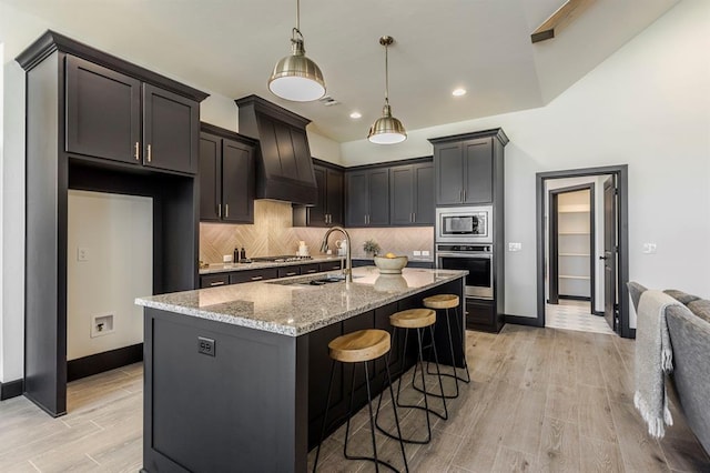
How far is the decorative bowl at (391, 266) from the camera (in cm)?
272.7
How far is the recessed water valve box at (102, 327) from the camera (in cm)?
333.8
